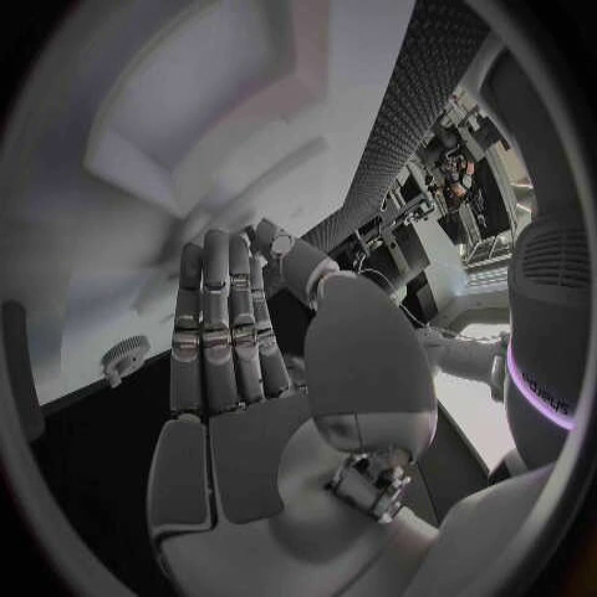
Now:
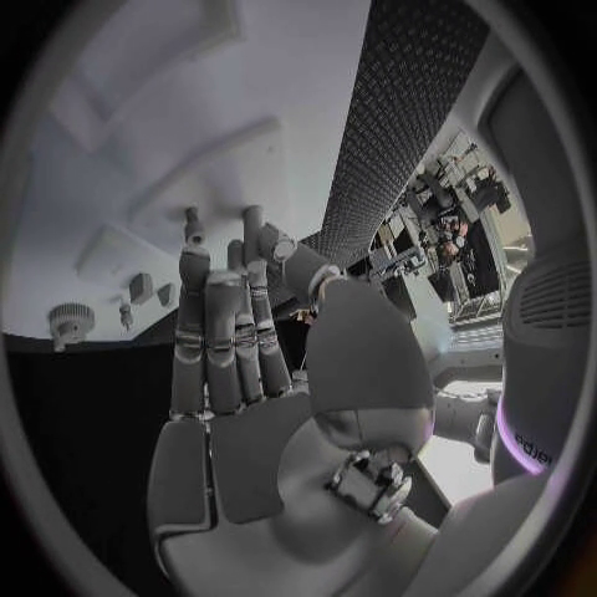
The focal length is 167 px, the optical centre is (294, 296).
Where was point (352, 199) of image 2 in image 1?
[369, 174]
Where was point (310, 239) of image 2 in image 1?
[331, 217]
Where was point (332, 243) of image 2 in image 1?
[349, 212]
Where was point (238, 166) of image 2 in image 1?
[288, 179]
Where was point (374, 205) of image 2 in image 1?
[388, 173]
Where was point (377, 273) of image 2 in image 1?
[387, 225]
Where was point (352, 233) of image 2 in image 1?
[367, 199]
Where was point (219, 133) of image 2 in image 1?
[277, 159]
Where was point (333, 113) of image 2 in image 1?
[363, 121]
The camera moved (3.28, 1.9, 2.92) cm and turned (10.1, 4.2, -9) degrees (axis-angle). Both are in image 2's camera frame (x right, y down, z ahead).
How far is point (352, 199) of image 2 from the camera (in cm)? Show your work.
Match in image 1: (369, 174)
Lens distortion: too large to triangulate
Depth ≈ 20.4 cm
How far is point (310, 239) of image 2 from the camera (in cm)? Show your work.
Match in image 1: (331, 217)
Lens distortion: too large to triangulate
Depth ≈ 26.1 cm
